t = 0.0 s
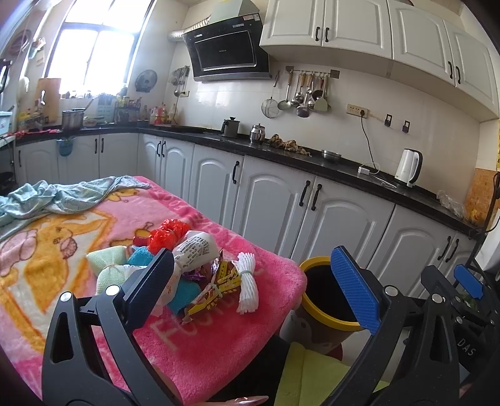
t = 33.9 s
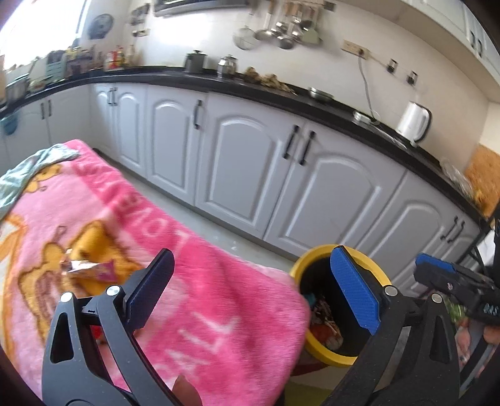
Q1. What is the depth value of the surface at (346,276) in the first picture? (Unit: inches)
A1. 3.5in

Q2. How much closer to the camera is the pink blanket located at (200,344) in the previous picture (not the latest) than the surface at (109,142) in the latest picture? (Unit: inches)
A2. 36.1in

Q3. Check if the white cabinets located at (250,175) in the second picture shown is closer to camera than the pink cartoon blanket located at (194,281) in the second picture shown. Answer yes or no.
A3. no

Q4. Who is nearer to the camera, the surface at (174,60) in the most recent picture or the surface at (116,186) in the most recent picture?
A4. the surface at (116,186) in the most recent picture

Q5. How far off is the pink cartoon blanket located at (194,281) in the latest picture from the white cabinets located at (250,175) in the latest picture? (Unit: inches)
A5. 23.2in

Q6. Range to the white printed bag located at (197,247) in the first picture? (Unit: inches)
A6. 11.3in

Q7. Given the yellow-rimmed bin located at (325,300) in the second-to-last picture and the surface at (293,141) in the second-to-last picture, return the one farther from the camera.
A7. the surface at (293,141) in the second-to-last picture

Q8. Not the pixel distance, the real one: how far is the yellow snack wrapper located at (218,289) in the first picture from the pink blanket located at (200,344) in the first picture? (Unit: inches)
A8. 3.8in

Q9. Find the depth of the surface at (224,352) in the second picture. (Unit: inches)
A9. 6.0in

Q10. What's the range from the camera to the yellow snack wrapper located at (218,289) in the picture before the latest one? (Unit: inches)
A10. 11.0in

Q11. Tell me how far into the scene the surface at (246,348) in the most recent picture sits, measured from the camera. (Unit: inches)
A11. 6.3in

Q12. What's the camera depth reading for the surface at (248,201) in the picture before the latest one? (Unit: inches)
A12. 41.3in

